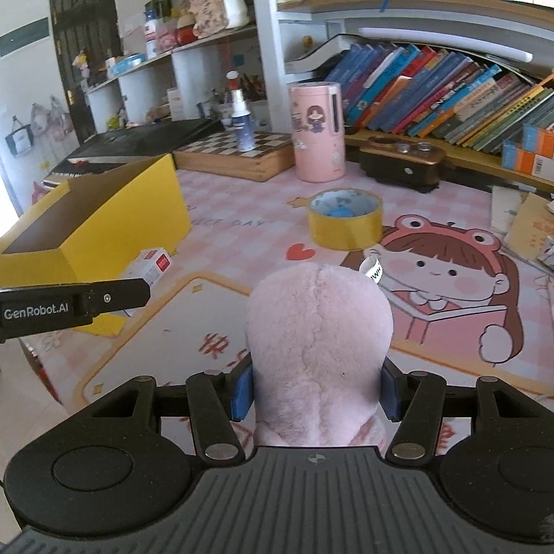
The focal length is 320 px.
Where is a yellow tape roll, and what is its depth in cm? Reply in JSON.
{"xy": [345, 219], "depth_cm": 33.9}
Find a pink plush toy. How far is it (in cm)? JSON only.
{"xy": [319, 345], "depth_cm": 11.2}
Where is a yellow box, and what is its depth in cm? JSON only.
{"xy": [96, 226], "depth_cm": 25.3}
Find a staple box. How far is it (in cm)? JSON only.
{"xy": [149, 266], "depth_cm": 19.9}
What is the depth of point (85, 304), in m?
0.119
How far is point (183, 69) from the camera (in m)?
0.733
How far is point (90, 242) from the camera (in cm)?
24.7
